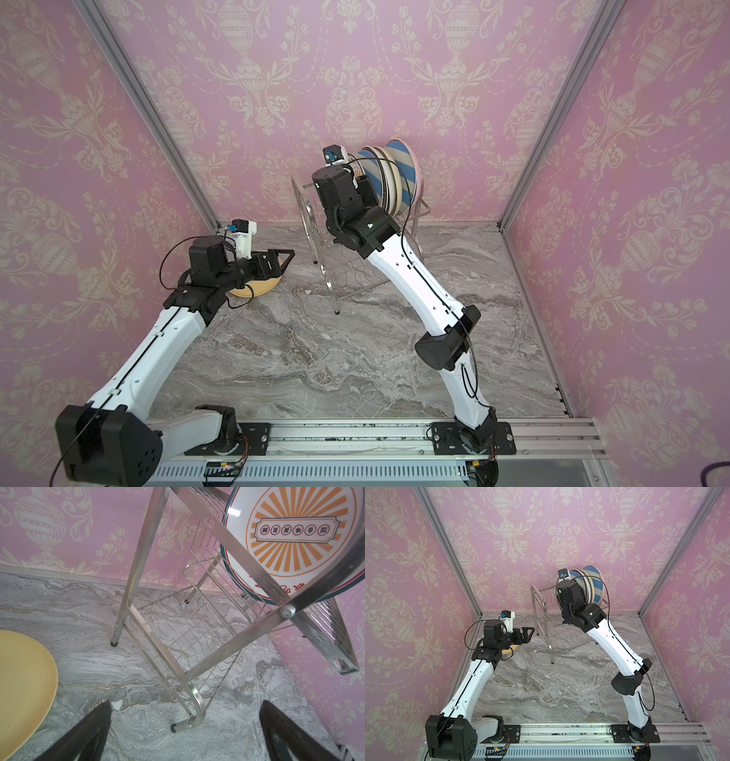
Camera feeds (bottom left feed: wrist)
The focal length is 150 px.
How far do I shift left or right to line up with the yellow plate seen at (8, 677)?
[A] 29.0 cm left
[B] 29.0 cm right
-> [A]
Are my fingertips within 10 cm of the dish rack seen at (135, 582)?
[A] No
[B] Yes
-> [A]
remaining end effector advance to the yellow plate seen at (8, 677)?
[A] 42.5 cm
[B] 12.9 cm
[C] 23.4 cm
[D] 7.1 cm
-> [B]
